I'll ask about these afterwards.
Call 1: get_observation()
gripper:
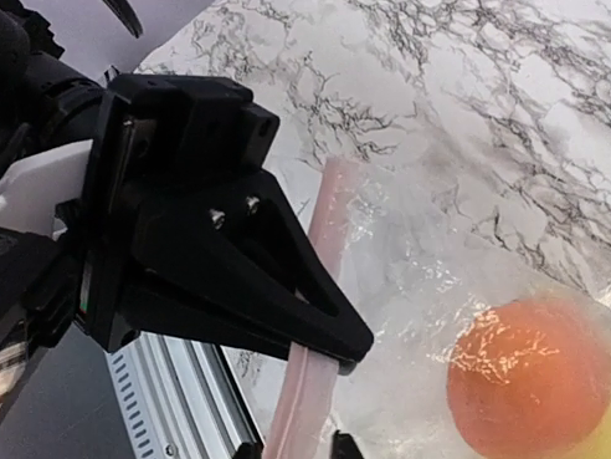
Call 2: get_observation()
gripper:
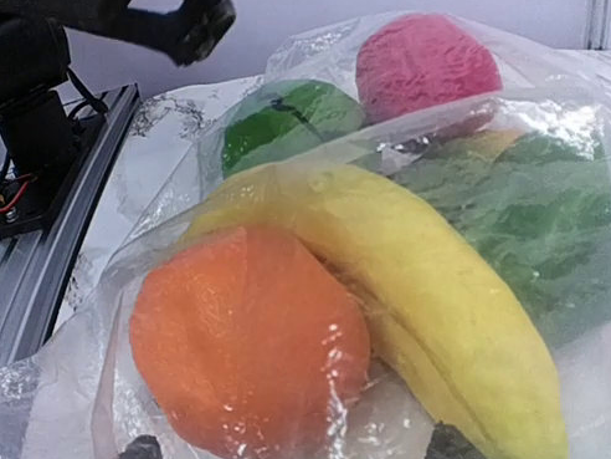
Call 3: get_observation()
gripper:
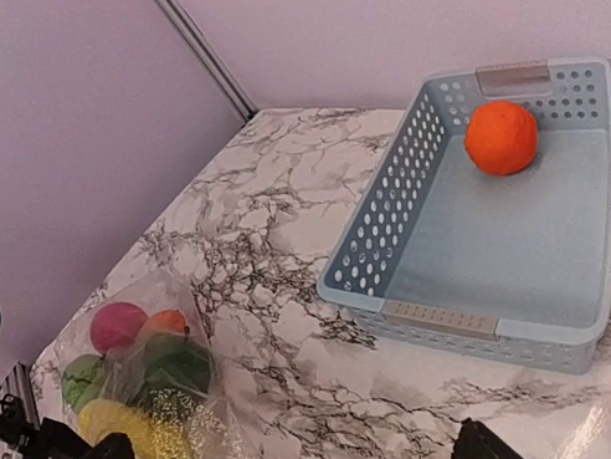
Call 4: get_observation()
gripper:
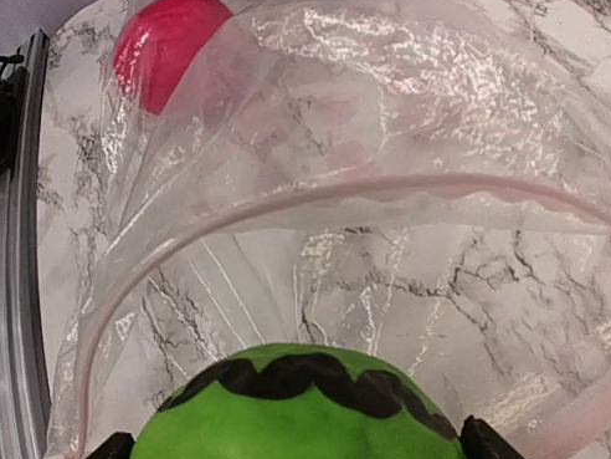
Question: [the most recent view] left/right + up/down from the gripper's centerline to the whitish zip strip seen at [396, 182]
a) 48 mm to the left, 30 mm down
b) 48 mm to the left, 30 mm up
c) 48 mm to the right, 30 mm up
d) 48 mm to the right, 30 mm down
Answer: c) 48 mm to the right, 30 mm up

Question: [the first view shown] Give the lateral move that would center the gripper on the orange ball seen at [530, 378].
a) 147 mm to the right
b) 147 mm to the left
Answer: a) 147 mm to the right

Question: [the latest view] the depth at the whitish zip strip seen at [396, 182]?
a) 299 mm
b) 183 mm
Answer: b) 183 mm

